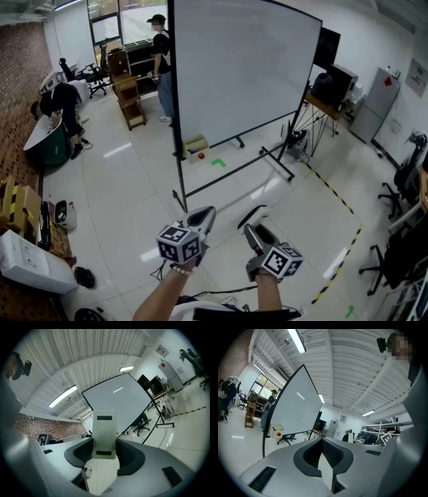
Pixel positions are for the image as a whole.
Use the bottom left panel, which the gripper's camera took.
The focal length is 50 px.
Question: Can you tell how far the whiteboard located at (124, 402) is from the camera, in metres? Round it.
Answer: The depth is 0.84 metres.

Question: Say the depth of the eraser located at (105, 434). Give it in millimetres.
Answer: Close to 93 millimetres.

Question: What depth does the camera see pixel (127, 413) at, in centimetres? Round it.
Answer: The depth is 81 centimetres.

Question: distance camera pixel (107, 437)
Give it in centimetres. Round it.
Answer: It's roughly 9 centimetres from the lens.

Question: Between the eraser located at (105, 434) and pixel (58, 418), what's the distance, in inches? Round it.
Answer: Around 133 inches.

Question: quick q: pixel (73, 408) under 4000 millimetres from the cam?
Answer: Yes.

